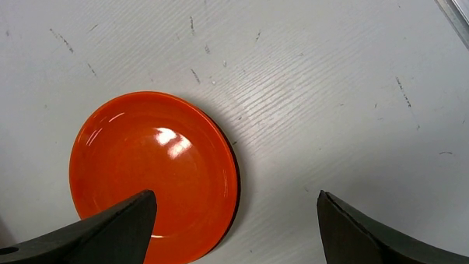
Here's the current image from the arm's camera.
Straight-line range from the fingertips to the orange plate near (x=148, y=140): 14.9 centimeters.
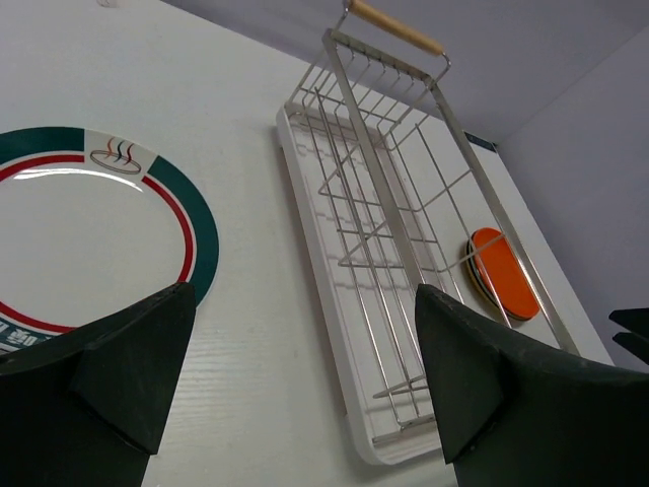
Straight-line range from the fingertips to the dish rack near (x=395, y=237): 18.4 centimeters.
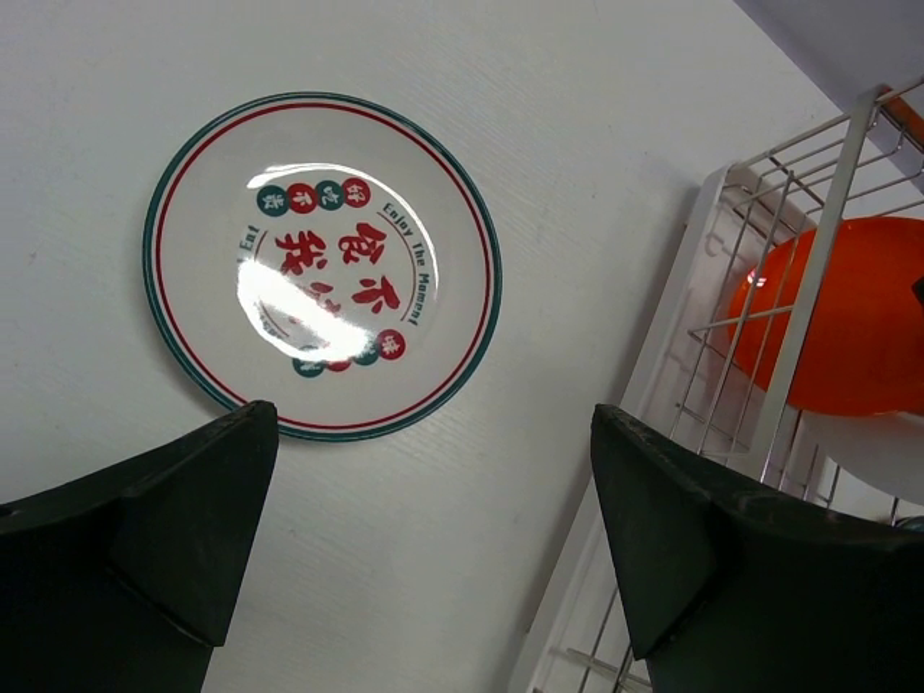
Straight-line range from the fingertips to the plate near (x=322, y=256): 20.9 centimeters.
